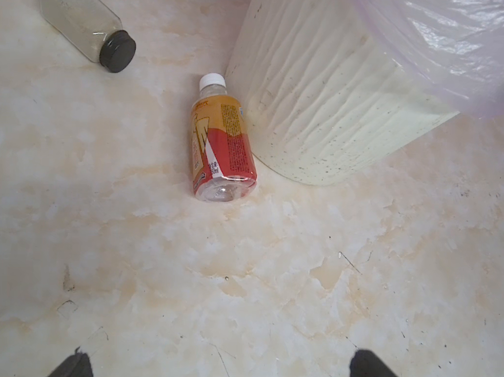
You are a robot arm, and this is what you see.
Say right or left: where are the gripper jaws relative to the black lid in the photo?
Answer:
right
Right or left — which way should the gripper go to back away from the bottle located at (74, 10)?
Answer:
right
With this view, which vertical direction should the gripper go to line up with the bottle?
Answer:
up
